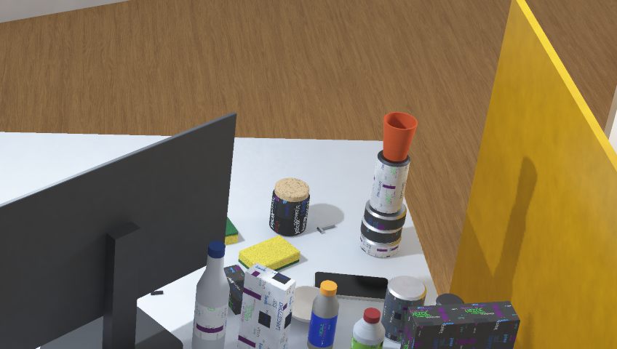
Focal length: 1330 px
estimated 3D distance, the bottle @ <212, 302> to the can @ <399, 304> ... 0.36 metres
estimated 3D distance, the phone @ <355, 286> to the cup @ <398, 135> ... 0.31 metres
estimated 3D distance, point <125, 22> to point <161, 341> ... 3.00 metres
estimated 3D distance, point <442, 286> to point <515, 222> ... 1.14 metres
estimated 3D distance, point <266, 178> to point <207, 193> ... 0.56 metres
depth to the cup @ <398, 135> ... 2.59 metres
